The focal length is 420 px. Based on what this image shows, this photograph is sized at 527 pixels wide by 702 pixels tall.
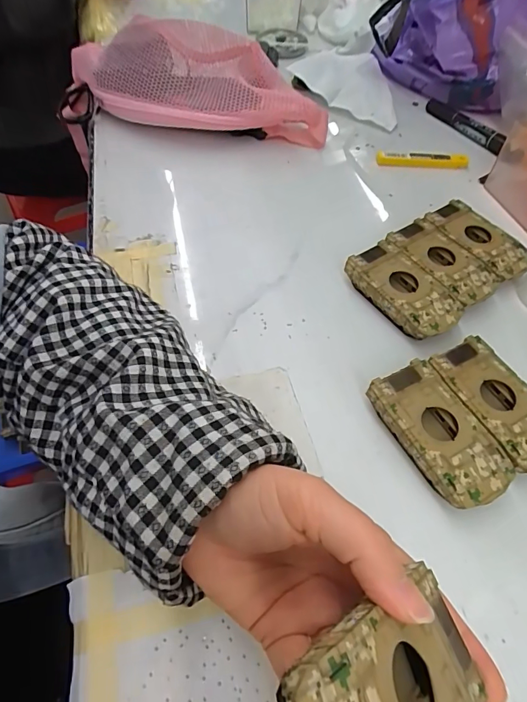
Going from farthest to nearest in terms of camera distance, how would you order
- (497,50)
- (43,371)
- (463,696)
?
(497,50) → (43,371) → (463,696)

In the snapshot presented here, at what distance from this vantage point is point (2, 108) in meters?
0.694

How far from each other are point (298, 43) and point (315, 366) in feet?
1.847

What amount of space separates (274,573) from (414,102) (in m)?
0.599

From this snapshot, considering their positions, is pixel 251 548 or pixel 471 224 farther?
pixel 471 224

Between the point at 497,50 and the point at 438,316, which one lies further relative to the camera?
the point at 497,50

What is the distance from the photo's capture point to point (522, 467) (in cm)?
26.3

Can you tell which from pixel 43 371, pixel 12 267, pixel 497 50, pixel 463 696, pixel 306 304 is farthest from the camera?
pixel 497 50

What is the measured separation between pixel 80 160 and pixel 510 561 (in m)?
0.834

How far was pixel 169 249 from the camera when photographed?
15.29 inches

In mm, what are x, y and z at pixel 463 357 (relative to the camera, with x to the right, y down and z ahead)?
(145, 5, 303)

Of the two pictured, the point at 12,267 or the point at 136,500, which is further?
the point at 12,267

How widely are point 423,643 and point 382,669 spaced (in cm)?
3.0

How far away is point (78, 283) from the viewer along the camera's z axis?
258 millimetres

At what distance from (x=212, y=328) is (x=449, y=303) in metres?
0.193

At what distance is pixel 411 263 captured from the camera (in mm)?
357

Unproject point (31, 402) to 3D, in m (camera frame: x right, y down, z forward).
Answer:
(-0.129, 0.029, 0.231)

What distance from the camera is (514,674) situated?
221 mm

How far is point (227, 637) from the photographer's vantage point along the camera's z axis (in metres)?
0.225

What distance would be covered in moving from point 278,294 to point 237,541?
231 millimetres

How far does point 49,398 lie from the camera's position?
0.228 meters

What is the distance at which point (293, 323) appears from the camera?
0.345m

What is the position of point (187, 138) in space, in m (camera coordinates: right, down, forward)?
(-0.088, -0.248, 0.484)
